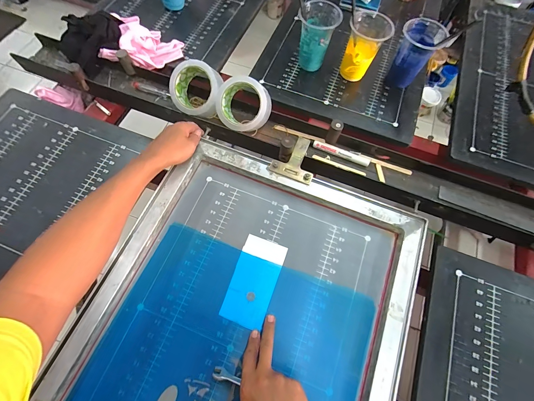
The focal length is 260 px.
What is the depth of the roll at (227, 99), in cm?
52.0
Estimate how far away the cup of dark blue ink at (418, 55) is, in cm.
58.1
